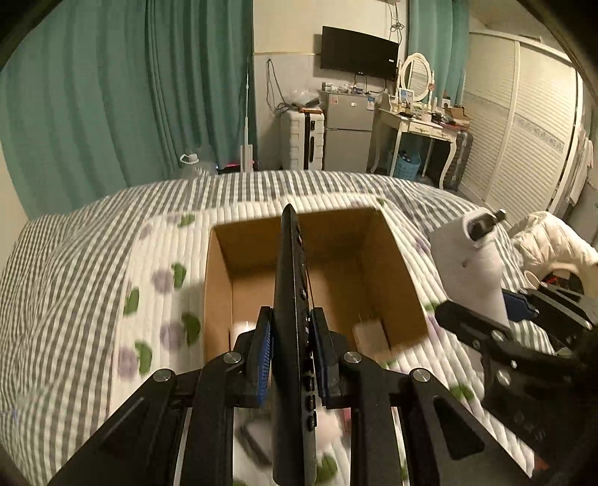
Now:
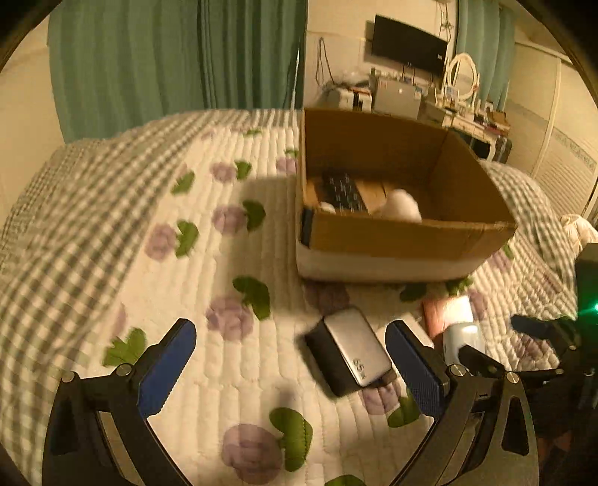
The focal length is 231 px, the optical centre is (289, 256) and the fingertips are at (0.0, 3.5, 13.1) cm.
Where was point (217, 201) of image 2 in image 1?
[161, 316]
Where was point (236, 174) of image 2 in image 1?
[173, 282]
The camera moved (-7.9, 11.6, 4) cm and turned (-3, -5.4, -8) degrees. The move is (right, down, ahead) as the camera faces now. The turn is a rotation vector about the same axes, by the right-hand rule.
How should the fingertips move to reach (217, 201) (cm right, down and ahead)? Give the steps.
Match in image 1: (161, 316)
Lens distortion: too large to triangulate
Depth by eye: about 27.0 cm
Right of the camera: about -9.0 cm
Down from the camera: about -6.7 cm
From the fingertips = (right, down, depth) - fingertips = (-9.0, -6.7, 27.0) - (0.0, 3.5, 13.1) = (-9.0, -10.2, 13.9) cm
Is that point where the fingertips would close? no
